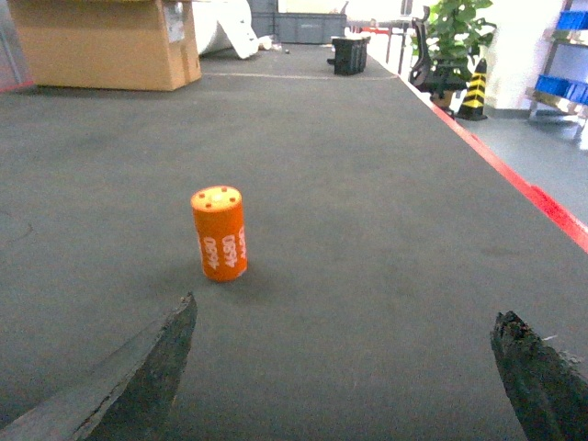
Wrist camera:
Do you see an orange cap anywhere? Answer yes or no.
yes
If I'm looking through this camera, how far away is the surface at [66, 308], in inches? Spell it out.
thirteen inches
Say how far the surface at [353, 125] is from the surface at [11, 295]. In inches, please. Spell it out.
twenty-eight inches
